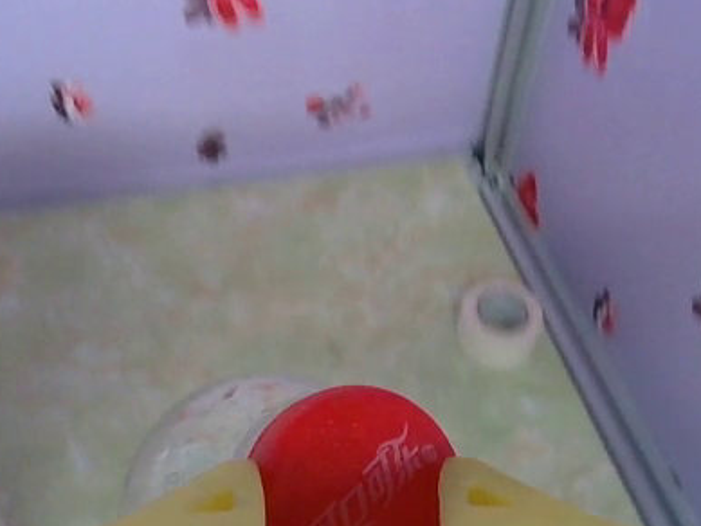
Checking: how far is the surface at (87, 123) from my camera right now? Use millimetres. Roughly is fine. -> 680 mm
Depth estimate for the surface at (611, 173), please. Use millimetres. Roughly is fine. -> 604 mm
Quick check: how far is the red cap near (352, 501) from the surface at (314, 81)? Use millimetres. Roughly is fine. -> 655 mm
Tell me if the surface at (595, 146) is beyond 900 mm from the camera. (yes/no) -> no
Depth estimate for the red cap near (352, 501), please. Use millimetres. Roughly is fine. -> 84 mm
